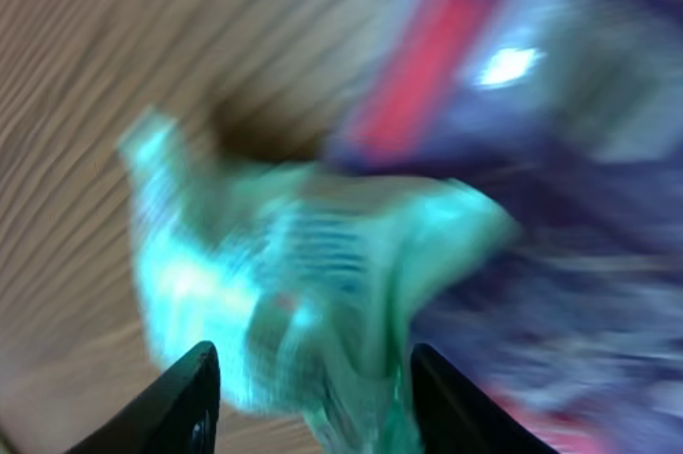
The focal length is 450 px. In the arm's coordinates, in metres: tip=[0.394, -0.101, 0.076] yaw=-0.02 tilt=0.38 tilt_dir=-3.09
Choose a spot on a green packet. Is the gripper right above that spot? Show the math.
Green packet: at (294, 259)
Spot straight below the gripper: (373, 248)
Error right in the picture ≈ -0.024 m
Error up in the picture ≈ -0.007 m
Picture right, in the arm's axes = (cos(yaw), sin(yaw)) = (cos(-0.02), sin(-0.02)) = (1.000, -0.020)
Picture up, in the arm's axes = (-sin(yaw), cos(yaw)) = (0.020, 1.000)
Move = error right × picture right + error up × picture up = -0.024 × (1.000, -0.020) + (-0.007) × (0.020, 1.000) = (-0.024, -0.007) m
Target = tip + move = (0.394, -0.101) + (-0.024, -0.007) = (0.370, -0.108) m
Distance to move = √((-0.024)² + (-0.007)²) = 0.025 m
Lined up (within 0.02 m)? 0.025 ≥ 0.02, so no
